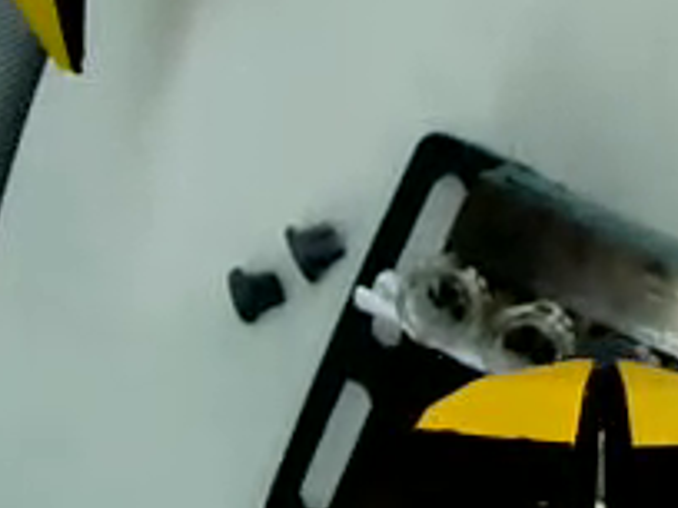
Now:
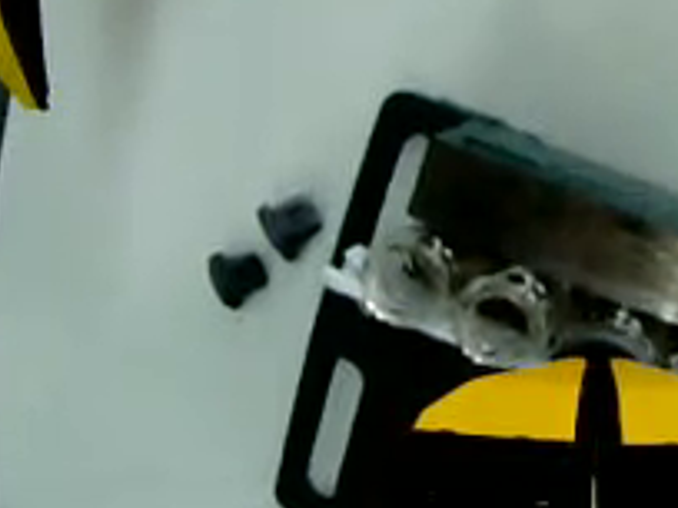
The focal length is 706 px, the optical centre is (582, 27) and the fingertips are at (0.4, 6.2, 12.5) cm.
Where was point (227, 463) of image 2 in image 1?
[218, 478]
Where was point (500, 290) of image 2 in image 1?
[529, 320]
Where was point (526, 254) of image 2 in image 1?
[555, 289]
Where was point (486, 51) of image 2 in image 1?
[519, 89]
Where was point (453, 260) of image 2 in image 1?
[487, 290]
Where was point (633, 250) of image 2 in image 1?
[654, 292]
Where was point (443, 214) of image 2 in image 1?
[477, 248]
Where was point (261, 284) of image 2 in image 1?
[278, 302]
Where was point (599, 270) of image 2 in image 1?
[623, 308]
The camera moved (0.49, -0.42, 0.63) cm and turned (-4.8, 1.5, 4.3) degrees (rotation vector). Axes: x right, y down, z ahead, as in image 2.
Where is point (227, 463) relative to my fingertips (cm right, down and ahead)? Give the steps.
Match in image 1: (218, 478)
Lens distortion: too large to triangulate
Depth by eye ≈ 19.3 cm
Right of the camera ≈ -12.7 cm
Down from the camera ≈ 15.5 cm
Offset = (right, down, depth) − fingertips = (-12.7, 15.5, 19.3) − (0.4, 6.2, 12.5) = (-13.1, 9.3, 6.8) cm
Would closing now pinch that exact spot? no
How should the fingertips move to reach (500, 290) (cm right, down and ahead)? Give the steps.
Match in image 1: (529, 320)
Lens distortion: too large to triangulate
Depth by eye ≈ 13.9 cm
Right of the camera ≈ -1.7 cm
Down from the camera ≈ 5.5 cm
Offset = (right, down, depth) − fingertips = (-1.7, 5.5, 13.9) − (0.4, 6.2, 12.5) = (-2.1, -0.7, 1.4) cm
Would closing now pinch that exact spot? maybe
